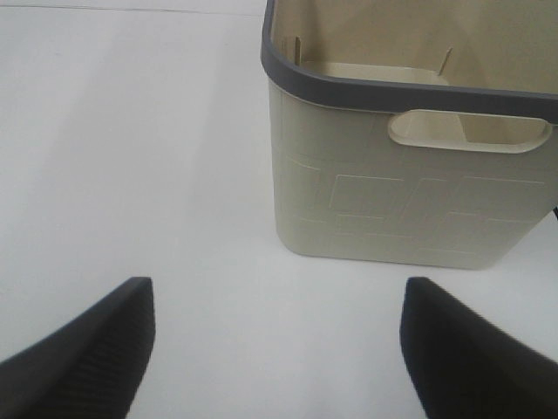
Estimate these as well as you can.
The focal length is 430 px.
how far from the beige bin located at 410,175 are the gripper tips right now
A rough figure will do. 20 cm.
